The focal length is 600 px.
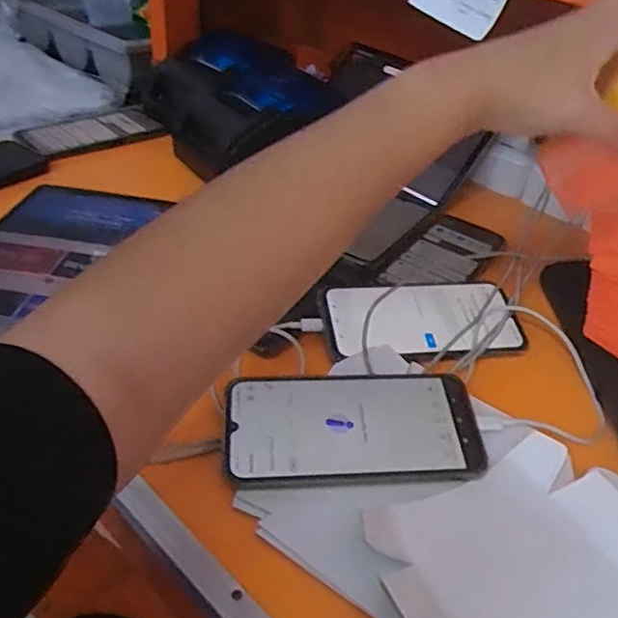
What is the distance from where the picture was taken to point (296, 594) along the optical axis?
13.04 inches

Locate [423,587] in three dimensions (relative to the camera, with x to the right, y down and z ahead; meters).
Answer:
(0.061, 0.148, 0.325)

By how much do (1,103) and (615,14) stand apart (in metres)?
0.731

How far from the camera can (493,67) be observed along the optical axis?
0.962 feet

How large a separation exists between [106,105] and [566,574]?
28.92 inches

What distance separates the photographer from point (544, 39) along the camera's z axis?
309 mm

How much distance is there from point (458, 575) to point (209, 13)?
75.6 cm

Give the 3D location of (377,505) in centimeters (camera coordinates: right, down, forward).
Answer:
(4.0, 11.6, 35.8)

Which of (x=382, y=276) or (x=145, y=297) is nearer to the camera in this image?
(x=145, y=297)

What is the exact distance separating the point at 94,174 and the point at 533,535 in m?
0.549

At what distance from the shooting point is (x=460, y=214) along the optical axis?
663 mm

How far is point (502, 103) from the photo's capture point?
29.4 centimetres

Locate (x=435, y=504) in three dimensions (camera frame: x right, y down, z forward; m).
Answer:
(0.077, 0.118, 0.366)

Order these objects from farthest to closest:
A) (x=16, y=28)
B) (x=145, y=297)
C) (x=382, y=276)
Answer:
(x=16, y=28) → (x=382, y=276) → (x=145, y=297)

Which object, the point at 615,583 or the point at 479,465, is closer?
the point at 615,583

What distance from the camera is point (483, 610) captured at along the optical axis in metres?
0.326

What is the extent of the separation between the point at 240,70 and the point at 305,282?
54.2 centimetres

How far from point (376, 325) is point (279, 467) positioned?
0.492 ft

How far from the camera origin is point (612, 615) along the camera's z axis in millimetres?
329

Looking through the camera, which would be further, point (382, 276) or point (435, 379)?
point (382, 276)

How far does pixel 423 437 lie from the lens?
39.7cm

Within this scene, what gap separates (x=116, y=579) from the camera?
42.9 centimetres

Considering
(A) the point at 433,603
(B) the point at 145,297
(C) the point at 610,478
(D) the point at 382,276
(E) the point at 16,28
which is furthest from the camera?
(E) the point at 16,28
